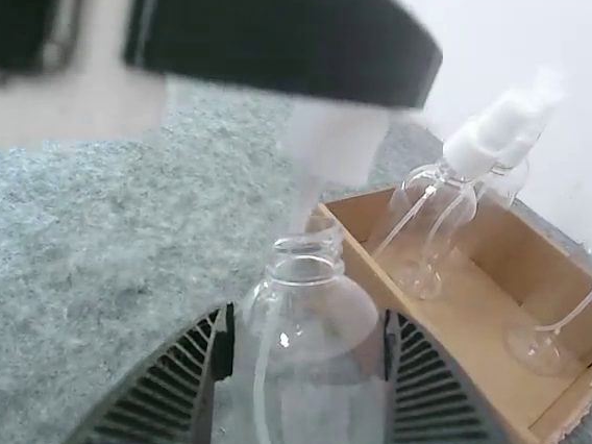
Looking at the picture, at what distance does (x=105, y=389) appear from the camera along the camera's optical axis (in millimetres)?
201

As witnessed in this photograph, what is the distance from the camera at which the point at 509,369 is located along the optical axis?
27.3cm

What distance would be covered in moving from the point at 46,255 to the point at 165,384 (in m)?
0.172

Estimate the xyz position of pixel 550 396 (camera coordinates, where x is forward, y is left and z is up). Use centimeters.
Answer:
(26.9, -14.6, -10.0)

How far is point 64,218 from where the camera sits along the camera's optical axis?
259 mm

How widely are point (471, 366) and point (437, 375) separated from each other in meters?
0.189

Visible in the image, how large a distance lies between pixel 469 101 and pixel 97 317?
16.82 inches

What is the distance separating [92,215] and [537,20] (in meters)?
0.424

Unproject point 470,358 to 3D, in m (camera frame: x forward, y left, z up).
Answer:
(0.273, -0.102, -0.079)

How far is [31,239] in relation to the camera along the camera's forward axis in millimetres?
244

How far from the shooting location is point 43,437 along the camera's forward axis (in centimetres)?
18.2

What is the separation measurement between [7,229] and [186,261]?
9.0 cm

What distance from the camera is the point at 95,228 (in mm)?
260

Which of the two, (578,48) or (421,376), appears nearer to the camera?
(421,376)

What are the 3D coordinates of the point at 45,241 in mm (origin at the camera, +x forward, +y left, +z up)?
(245, 129, -10)

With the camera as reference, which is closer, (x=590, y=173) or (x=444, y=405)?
(x=444, y=405)

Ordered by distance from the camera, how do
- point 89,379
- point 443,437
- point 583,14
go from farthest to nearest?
point 583,14 → point 89,379 → point 443,437

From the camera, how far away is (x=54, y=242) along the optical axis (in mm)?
246

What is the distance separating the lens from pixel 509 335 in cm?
29.5

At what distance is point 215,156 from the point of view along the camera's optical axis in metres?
0.340

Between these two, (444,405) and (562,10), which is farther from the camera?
(562,10)

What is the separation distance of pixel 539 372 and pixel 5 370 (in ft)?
0.908

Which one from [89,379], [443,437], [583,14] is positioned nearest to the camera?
[443,437]
